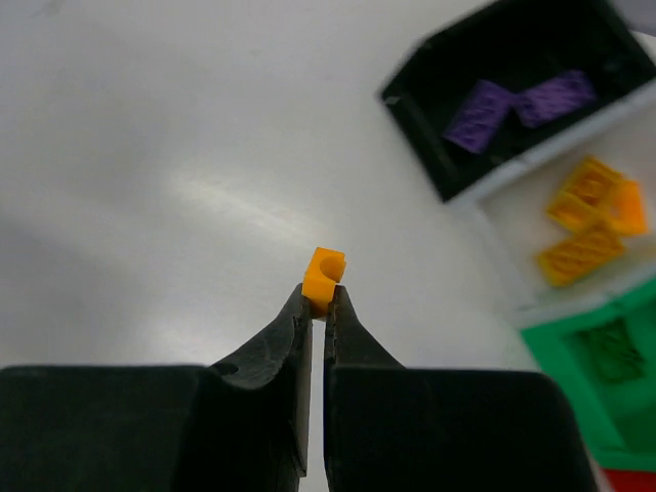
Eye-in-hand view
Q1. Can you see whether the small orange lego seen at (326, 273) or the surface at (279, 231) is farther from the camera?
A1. the surface at (279, 231)

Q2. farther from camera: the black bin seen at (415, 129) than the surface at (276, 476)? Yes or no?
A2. yes

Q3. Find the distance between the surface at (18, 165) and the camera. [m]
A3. about 0.430 m

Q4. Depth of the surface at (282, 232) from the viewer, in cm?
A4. about 39.2 cm

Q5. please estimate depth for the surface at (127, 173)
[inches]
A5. about 16.4 in

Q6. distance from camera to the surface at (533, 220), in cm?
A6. about 36.7 cm

